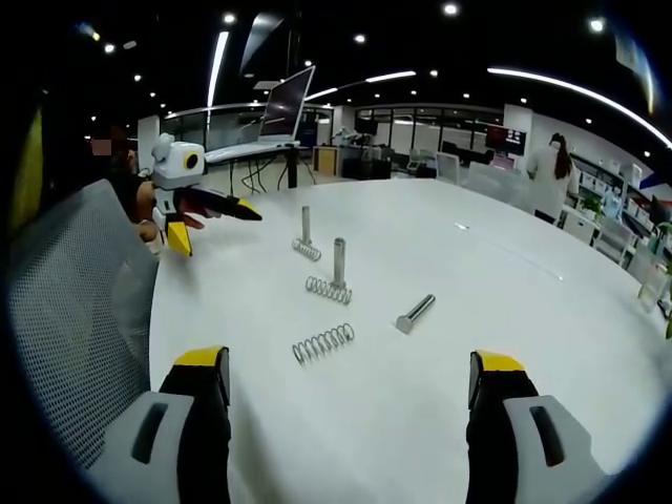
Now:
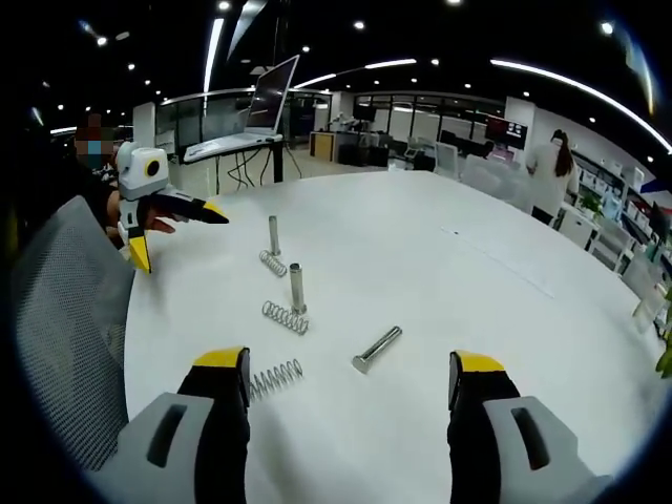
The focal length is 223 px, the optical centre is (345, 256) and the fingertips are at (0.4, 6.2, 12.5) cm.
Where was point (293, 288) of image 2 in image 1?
[335, 263]
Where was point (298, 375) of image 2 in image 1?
[348, 337]
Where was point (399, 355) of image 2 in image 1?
[434, 320]
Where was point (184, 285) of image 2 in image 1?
[218, 271]
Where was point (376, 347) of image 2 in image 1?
[417, 309]
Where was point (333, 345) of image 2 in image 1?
[375, 312]
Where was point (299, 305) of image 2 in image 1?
[340, 281]
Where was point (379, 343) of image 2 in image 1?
[419, 306]
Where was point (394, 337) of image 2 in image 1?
[430, 302]
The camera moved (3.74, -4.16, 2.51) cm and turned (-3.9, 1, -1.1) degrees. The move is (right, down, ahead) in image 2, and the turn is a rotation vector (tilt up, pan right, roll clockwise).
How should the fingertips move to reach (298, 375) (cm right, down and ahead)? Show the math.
Same point in image 1: (348, 337)
Lens distortion: too large to triangulate
Estimated depth ≈ 16.8 cm
Right of the camera ≈ -4.0 cm
Down from the camera ≈ 10.2 cm
Offset = (right, down, depth) − fingertips = (-4.0, 10.2, 16.8) − (0.4, 6.2, 12.5) = (-4.4, 4.0, 4.3) cm
Between the fingers? no
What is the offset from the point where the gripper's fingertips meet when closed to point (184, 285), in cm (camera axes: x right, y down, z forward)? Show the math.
Same point in image 1: (218, 271)
Lens distortion: too large to triangulate
Estimated depth ≈ 24.1 cm
Right of the camera ≈ -21.7 cm
Down from the camera ≈ 3.9 cm
Offset = (right, down, depth) − fingertips = (-21.7, 3.9, 24.1) − (0.4, 6.2, 12.5) = (-22.1, -2.3, 11.6) cm
Between the fingers? no
